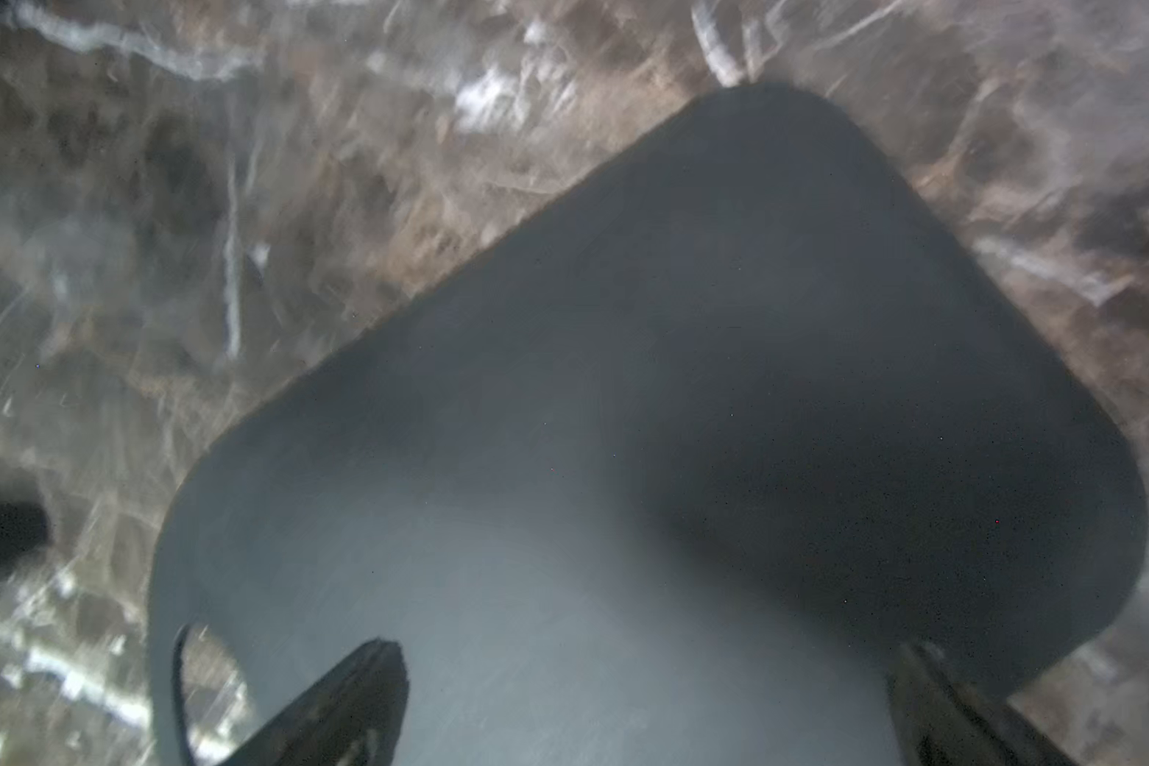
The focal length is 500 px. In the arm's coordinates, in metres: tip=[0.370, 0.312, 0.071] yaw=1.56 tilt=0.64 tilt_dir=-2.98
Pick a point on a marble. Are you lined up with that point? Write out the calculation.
Marble: pixel (252, 122)
Spot straight below the gripper: (666, 587)
Gap right in the image ~ -0.178 m
Gap up in the image ~ 0.168 m
Image right, in the arm's axes = (cos(yaw), sin(yaw)) = (cos(1.56), sin(1.56)) = (0.011, 1.000)
Image up, in the arm's axes = (-sin(yaw), cos(yaw)) = (-1.000, 0.011)
Move = gap right * image right + gap up * image up = -0.178 * (0.011, 1.000) + 0.168 * (-1.000, 0.011) = (-0.170, -0.176) m
Goal = tip + move = (0.370, 0.312) + (-0.170, -0.176) = (0.200, 0.136) m
Distance to move = sqrt((-0.170)**2 + (-0.176)**2) = 0.245 m
Lined up (within 0.02 m)? 0.245 >= 0.02, so no
